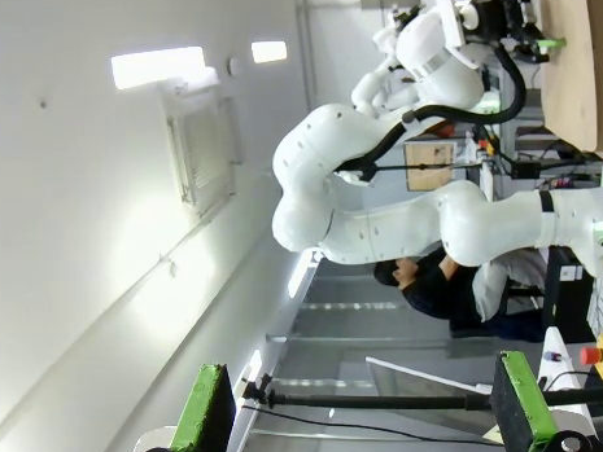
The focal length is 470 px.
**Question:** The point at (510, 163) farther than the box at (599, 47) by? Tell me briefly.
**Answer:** The point at (510, 163) sits 1.80 m further back.

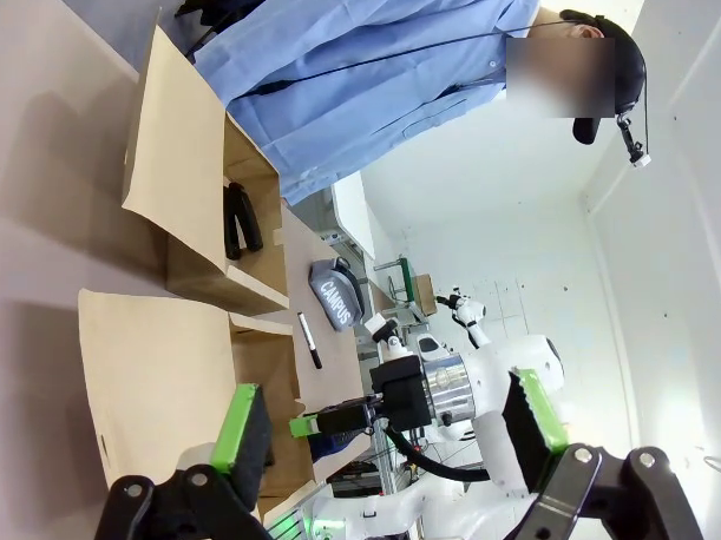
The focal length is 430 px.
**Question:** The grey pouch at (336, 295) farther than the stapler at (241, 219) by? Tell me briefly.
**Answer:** The grey pouch at (336, 295) sits 0.42 m further back.

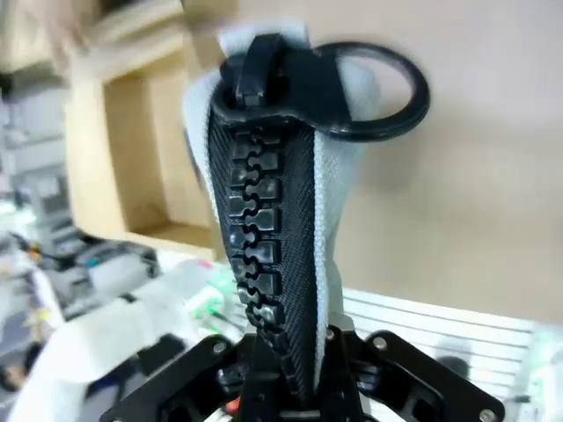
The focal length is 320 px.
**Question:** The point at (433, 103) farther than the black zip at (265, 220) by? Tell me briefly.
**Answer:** The point at (433, 103) sits 0.18 m further back.

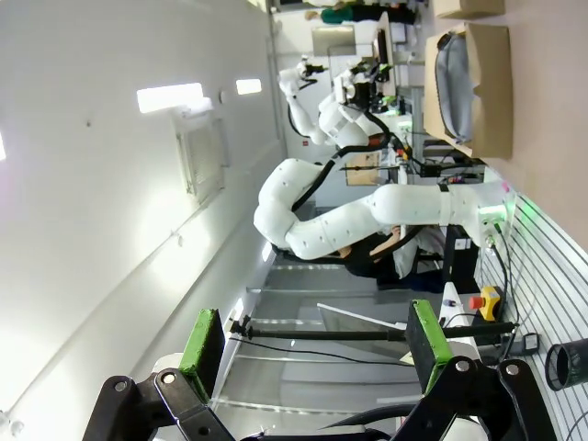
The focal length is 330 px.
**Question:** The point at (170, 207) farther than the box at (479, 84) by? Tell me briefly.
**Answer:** The point at (170, 207) sits 2.12 m further back.

